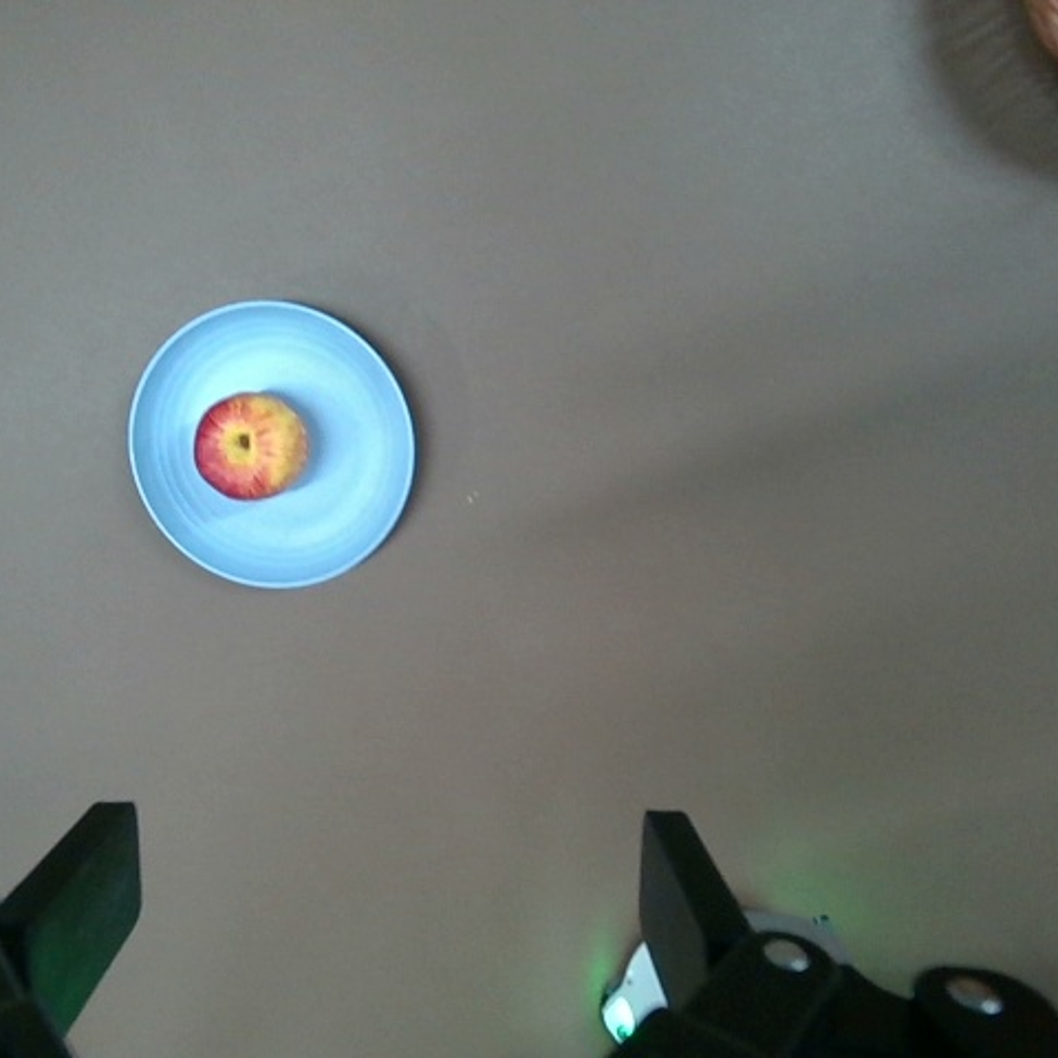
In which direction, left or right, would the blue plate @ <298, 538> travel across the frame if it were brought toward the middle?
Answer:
right
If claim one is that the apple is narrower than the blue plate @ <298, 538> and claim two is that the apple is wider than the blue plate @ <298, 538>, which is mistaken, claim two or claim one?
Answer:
claim two
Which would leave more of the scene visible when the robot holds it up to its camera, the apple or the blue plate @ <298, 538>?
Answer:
the apple
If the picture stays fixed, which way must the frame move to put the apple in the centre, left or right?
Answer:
left
